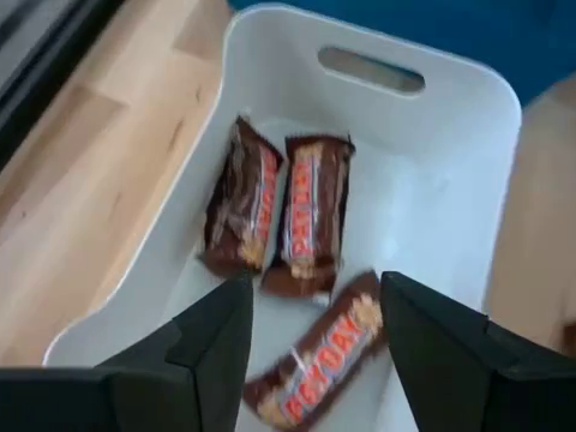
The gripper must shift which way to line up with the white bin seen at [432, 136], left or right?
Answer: right
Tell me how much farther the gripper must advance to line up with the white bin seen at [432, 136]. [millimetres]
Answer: 124
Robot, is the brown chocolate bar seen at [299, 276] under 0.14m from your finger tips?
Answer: Yes.
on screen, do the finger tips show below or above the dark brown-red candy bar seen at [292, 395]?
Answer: Above.
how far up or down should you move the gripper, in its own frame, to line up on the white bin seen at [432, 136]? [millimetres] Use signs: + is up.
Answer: 25
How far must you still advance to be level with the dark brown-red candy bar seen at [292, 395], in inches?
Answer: 1.7
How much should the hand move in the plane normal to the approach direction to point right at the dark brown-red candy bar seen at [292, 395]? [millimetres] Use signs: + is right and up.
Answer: [-6, -81]
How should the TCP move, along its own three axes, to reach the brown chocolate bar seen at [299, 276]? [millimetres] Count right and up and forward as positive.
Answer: [-2, -40, 81]
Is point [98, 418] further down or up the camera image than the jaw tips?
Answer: Down.
